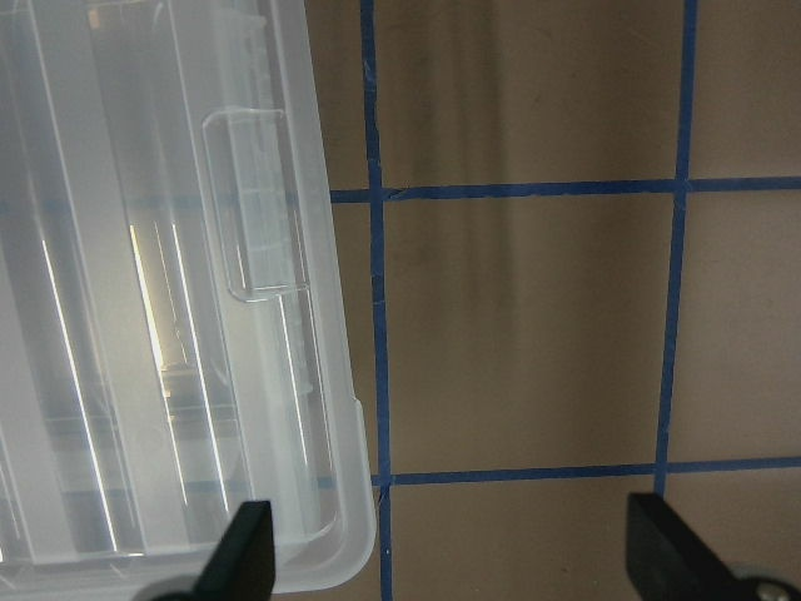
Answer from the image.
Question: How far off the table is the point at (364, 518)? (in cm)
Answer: 16.2 centimeters

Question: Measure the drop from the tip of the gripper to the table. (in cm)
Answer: 30.8 centimeters

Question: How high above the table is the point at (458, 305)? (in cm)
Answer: 0.0 centimeters

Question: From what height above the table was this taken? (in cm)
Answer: 45.3 centimeters

